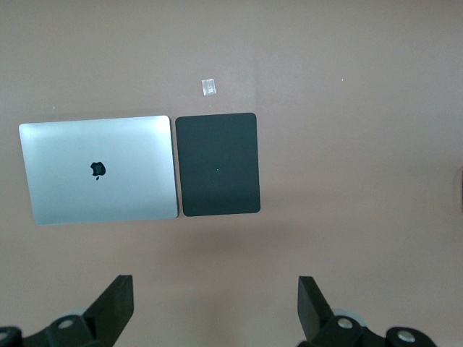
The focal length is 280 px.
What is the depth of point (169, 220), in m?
0.59
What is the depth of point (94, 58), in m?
0.54
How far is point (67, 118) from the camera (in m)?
0.56
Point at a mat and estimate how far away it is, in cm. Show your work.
Position in the image: (217, 163)
Edges: (215, 115), (221, 214)
Size in pixels = sqrt((221 - 215)^2 + (214 - 115)^2) = 99 px
Physical size ≈ 20.4 cm
Depth = focal length * physical size / size in pixels = 280 * 20.4 / 99 = 57.7 cm
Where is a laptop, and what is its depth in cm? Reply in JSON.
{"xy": [99, 168], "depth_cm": 57.0}
